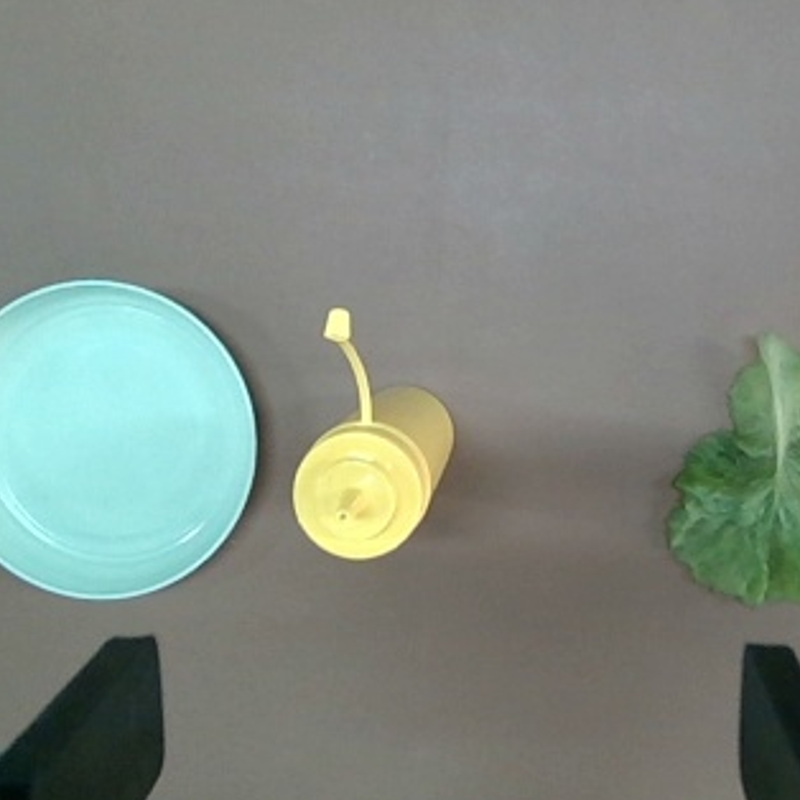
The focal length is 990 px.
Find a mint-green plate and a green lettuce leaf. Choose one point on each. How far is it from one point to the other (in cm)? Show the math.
Mint-green plate: at (98, 447), depth ~ 62.1 cm
Green lettuce leaf: at (765, 508), depth ~ 61.2 cm
Offset in the image plane ~ 42.1 cm
Depth offset = 62.1 - 61.2 = 0.9 cm
Total distance = sqrt(offset in the image plane**2 + depth offset**2) = sqrt(42.1**2 + 0.9**2) = 42.1 cm
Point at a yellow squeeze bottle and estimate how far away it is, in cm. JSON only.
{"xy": [363, 485], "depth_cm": 45.5}
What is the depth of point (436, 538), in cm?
63.1
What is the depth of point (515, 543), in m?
0.630
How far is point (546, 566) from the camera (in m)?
0.631
